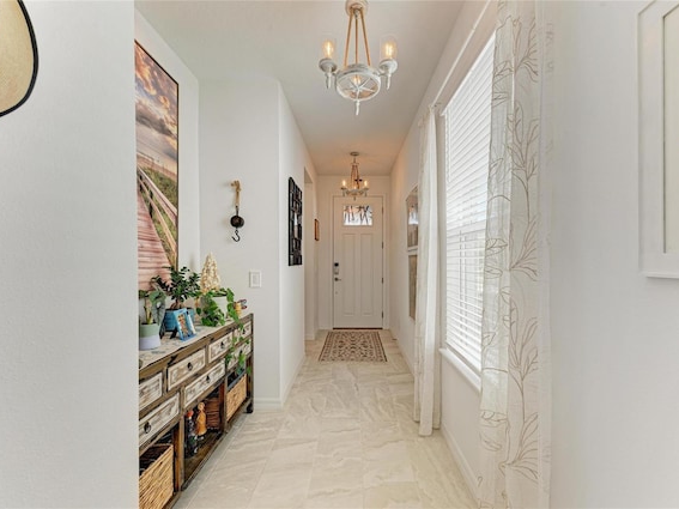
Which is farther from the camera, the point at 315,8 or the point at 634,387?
the point at 315,8

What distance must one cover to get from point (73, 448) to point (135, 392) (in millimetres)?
258

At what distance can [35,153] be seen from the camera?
667mm

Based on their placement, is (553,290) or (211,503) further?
(211,503)

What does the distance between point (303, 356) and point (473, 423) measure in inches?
101

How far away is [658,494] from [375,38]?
2.49 meters

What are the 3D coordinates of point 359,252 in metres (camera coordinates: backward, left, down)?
(-6.02, -0.36, -0.04)

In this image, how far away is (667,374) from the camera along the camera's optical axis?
72cm

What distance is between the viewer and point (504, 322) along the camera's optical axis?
1216 mm

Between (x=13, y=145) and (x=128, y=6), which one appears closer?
(x=13, y=145)

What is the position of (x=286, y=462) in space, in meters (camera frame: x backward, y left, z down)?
(-2.09, 0.31, 1.24)

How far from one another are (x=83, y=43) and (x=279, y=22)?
1624 mm

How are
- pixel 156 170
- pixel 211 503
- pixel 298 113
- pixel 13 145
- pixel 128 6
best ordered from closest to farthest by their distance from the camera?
pixel 13 145 < pixel 128 6 < pixel 211 503 < pixel 156 170 < pixel 298 113

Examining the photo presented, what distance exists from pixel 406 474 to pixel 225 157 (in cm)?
256

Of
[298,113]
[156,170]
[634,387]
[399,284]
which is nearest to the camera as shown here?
[634,387]

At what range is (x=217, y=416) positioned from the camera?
2.26m

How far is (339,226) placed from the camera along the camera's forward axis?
6.02 meters

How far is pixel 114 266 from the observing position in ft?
2.94

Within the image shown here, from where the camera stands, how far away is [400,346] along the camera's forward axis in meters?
4.58

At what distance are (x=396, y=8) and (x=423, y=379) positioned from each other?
7.67 feet

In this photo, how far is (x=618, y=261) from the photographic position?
840 millimetres

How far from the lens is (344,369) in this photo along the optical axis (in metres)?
3.81

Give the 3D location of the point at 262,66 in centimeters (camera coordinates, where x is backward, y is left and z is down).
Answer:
(-263, 57, -140)
